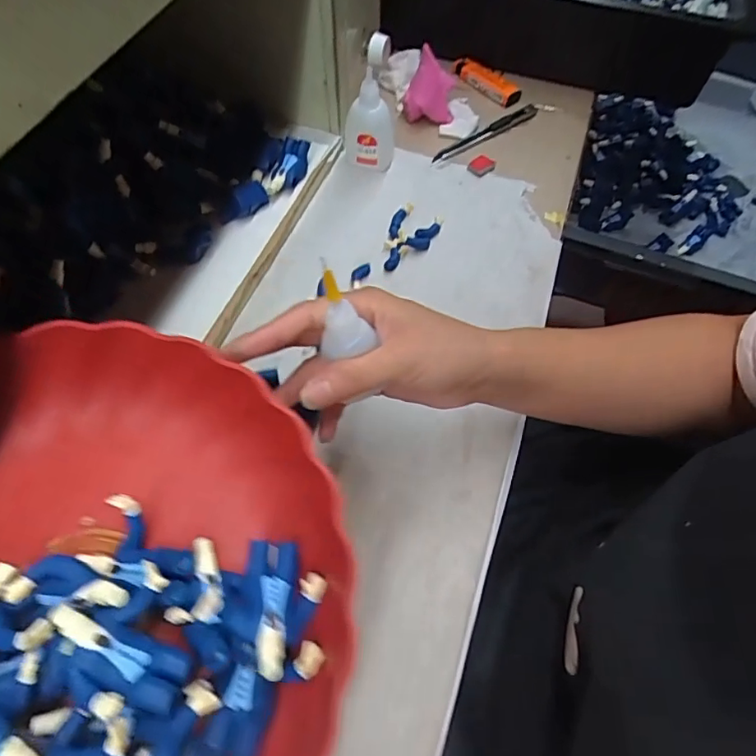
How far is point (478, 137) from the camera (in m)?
0.530
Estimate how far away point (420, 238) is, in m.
0.458
